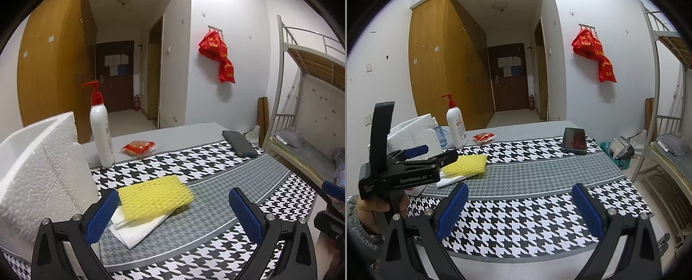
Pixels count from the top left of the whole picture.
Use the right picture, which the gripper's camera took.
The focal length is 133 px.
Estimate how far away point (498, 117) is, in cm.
331.9
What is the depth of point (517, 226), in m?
0.186
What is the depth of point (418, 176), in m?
0.116
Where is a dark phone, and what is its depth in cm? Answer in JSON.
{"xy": [574, 140], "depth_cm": 38.9}
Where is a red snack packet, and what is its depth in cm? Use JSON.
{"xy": [483, 137], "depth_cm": 44.6}
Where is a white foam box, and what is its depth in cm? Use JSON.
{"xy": [412, 134], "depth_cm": 23.7}
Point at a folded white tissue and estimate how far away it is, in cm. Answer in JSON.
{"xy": [450, 181], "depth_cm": 27.8}
